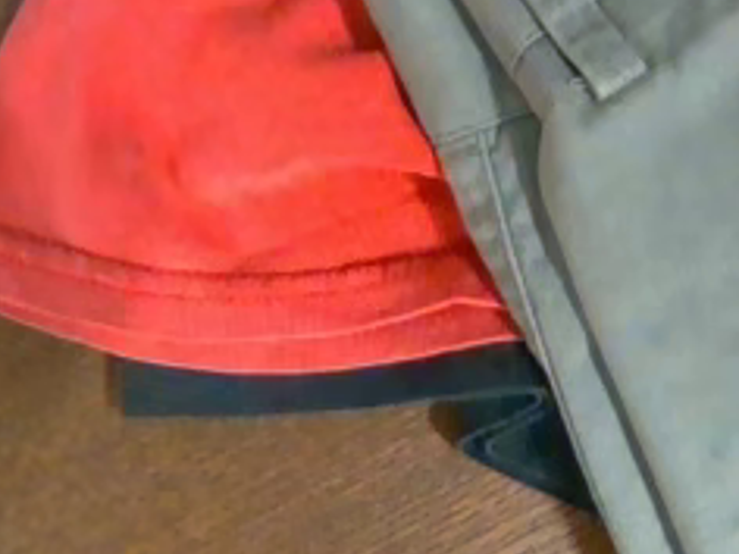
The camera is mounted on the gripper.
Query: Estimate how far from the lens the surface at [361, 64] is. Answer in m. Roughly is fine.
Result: 0.21 meters, roughly.
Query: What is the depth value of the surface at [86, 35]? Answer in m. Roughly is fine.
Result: I'd estimate 0.22 meters.
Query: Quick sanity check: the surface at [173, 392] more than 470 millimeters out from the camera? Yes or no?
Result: no
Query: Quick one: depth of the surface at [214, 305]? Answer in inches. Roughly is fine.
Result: Estimated at 9 inches.
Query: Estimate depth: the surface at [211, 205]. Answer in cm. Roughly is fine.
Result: Maybe 22 centimeters.
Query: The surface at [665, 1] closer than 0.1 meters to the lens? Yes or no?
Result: no
